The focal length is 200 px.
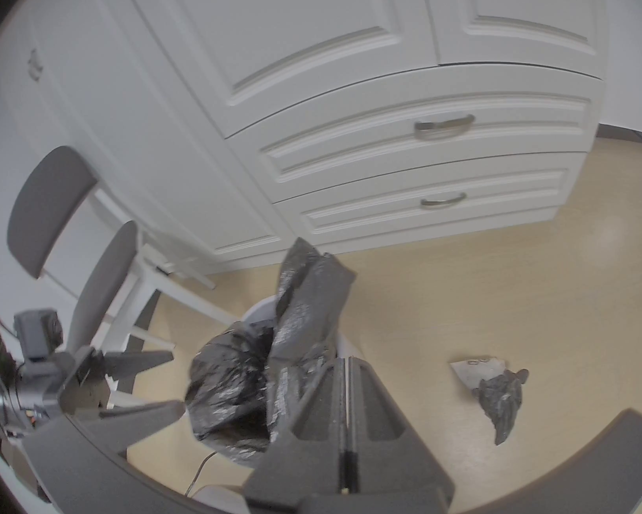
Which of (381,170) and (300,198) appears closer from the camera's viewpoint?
(381,170)

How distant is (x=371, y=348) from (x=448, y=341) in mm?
183

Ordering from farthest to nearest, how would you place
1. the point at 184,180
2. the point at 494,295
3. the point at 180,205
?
the point at 180,205, the point at 184,180, the point at 494,295

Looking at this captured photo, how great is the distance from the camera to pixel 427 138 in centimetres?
30.7

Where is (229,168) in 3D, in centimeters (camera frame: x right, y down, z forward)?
(-20.4, -19.2, 41.1)

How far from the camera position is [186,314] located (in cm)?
81.6

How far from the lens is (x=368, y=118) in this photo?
0.299m

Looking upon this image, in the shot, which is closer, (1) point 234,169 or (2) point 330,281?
(2) point 330,281

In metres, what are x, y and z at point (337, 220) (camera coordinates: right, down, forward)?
(0.042, -0.093, 0.523)

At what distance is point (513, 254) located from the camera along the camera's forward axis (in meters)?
0.417

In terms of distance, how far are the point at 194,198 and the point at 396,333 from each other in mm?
628

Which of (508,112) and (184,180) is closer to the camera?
(508,112)

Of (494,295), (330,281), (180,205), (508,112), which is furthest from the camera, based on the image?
(180,205)

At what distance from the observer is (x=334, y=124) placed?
0.316 meters

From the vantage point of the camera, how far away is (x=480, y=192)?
37.6 centimetres

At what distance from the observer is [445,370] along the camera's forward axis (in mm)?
361

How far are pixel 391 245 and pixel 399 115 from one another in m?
0.385

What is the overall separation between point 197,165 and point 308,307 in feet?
1.419

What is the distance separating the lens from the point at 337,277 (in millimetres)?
196

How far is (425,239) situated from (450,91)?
0.404 m

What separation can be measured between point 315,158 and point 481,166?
347 millimetres

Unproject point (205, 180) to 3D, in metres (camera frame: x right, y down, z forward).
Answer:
(-0.281, -0.181, 0.442)

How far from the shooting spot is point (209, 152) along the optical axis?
37.8 centimetres
